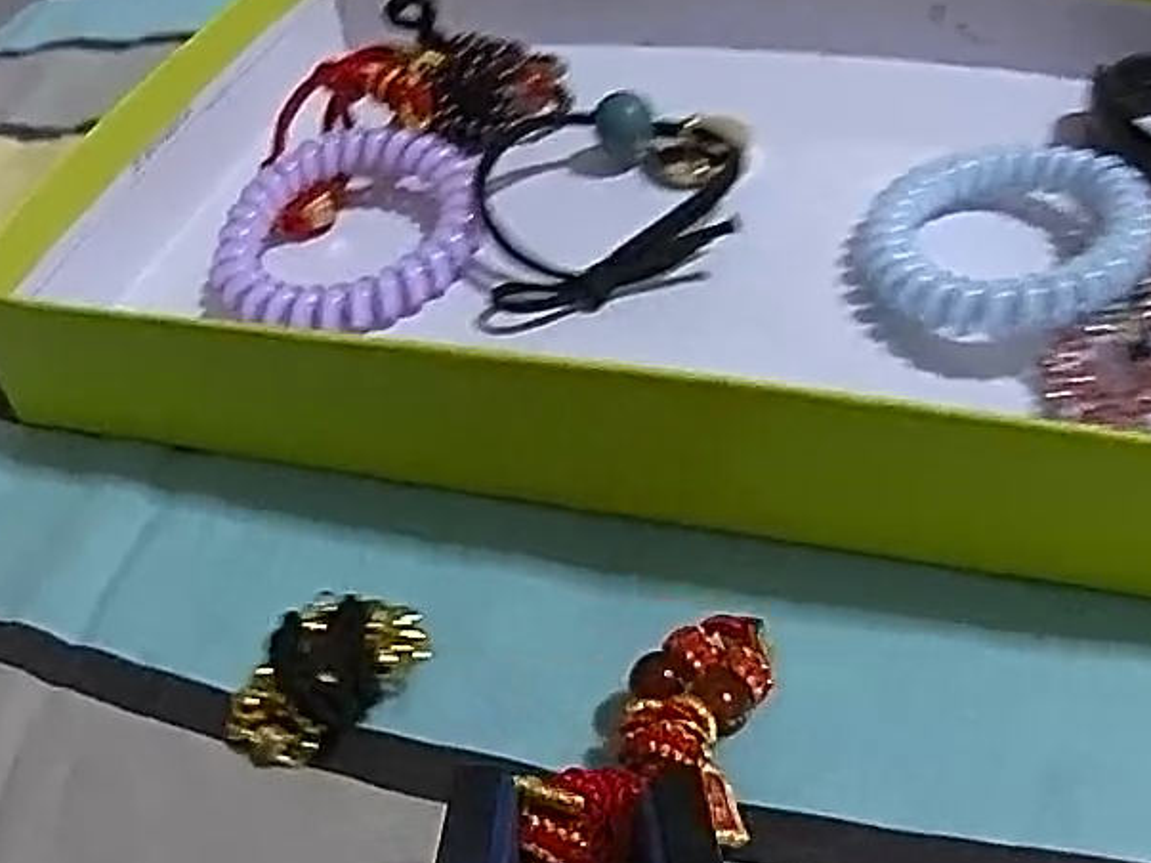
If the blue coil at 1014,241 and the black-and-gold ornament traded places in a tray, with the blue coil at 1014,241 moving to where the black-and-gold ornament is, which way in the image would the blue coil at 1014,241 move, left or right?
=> left
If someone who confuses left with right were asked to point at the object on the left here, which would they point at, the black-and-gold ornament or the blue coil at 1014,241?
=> the blue coil
